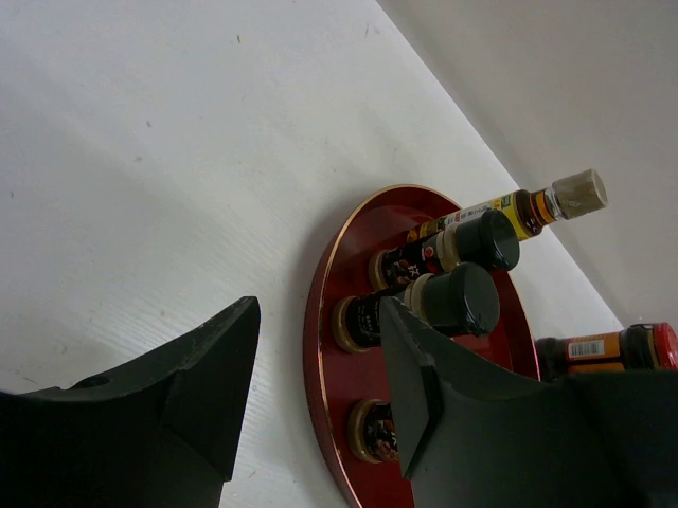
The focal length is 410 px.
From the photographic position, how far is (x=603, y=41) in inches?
17.54

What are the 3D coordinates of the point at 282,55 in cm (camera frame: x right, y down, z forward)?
(-3.9, -16.4, 33.0)

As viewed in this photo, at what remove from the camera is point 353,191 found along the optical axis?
0.34 m

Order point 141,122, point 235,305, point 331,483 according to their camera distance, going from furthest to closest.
1. point 331,483
2. point 141,122
3. point 235,305

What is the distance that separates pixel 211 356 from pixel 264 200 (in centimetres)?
19.3

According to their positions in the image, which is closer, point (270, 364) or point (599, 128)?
point (270, 364)

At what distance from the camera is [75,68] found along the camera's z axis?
217mm

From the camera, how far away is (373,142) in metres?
0.38

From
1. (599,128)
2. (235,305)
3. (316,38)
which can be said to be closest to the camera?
(235,305)

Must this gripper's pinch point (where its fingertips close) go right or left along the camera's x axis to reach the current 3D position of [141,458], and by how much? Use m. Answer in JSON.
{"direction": "left", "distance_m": 0.025}

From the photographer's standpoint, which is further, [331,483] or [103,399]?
[331,483]

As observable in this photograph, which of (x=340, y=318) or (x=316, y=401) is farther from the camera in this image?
(x=340, y=318)

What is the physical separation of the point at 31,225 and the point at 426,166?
356 mm

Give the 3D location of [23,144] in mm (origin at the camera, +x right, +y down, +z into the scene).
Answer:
(-144, -54, 192)

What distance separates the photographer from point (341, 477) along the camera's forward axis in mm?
241

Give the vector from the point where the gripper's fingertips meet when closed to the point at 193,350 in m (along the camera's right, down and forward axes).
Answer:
(-0.026, 0.004, -0.056)

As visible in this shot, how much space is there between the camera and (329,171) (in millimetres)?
331

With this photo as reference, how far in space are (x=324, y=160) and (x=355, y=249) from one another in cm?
7.6

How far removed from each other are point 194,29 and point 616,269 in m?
0.74

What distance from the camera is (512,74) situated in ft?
1.66

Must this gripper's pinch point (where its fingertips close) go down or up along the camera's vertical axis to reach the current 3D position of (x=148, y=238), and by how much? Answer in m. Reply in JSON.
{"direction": "up", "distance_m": 0.028}

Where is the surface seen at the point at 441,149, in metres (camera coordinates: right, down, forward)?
(0.126, -0.126, 0.470)

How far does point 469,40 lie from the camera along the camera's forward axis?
0.49 m

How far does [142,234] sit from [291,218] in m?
0.10

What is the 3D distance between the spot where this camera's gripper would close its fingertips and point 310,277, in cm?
13.9

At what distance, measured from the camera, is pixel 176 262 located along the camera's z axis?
22.6 centimetres

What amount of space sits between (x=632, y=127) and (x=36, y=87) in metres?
0.61
